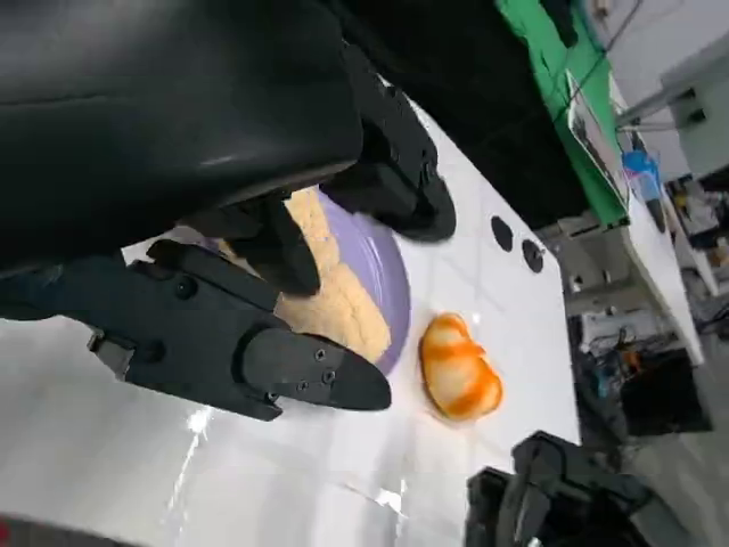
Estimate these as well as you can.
**Question:** Is the spot at pixel (142, 403) less than 20 cm out from the lens? Answer yes or no.
**Answer:** No

**Question:** i need the depth for the spot at pixel (556, 155)
No need to be exact.
**Answer:** The camera is 87 cm from the spot at pixel (556, 155).

**Question:** If I'm looking through this camera, how far away is the spot at pixel (338, 302)? No need to be exact.
**Answer:** Roughly 28 cm.

**Question:** Does the spot at pixel (645, 368) appear closer to the camera than the spot at pixel (498, 303) in this picture? Answer yes or no.
**Answer:** No

**Question:** What's the depth of the spot at pixel (460, 247) in this frame? No need to be exact.
**Answer:** Approximately 55 cm.

**Question:** From the camera's point of view, is the spot at pixel (407, 65) more than 54 cm away? Answer yes or no.
**Answer:** Yes

